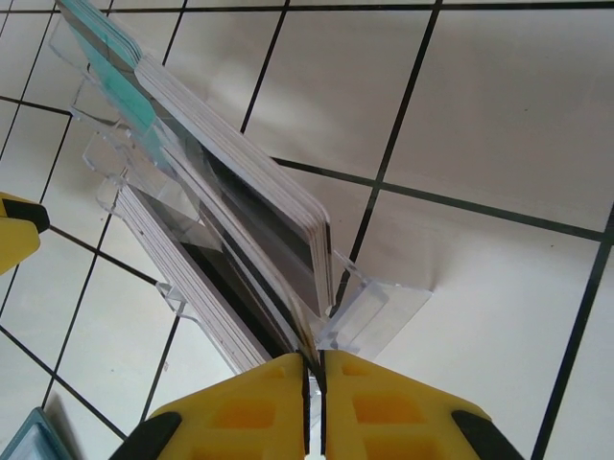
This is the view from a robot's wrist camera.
[request] Depth to the surface at (463, 435), please. Round it.
[reply] About 2 inches.
[request] Estimate how far from the lens the surface at (166, 93) is. Round it.
[reply] About 5 inches.
[request] Which one is more in the foreground, the surface at (552, 242) or the surface at (86, 327)?
[reply] The surface at (552, 242).
